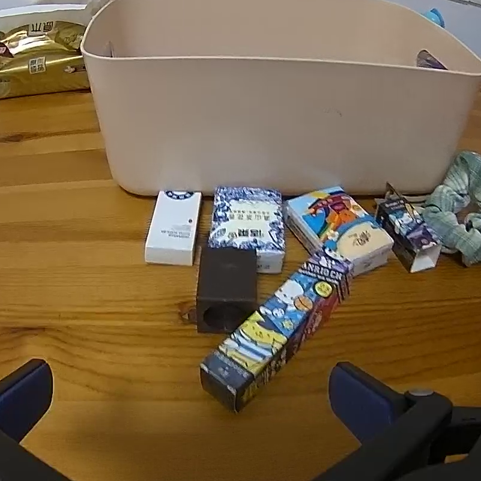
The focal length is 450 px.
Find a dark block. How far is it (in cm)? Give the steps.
Pixel: (226, 298)
Edge pixels: (198, 289), (256, 291)
Size in the image = √((256 - 198)² + (291 - 289)²) = 58 px
Physical size ≈ 3.1 cm
Distance from the camera = focal length × physical size / size in the image = 450 × 3.1 / 58 = 24.1 cm
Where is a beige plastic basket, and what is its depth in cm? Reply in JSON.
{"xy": [296, 92], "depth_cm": 25.4}
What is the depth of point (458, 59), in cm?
29.6
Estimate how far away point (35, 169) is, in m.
0.381
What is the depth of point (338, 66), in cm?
23.9
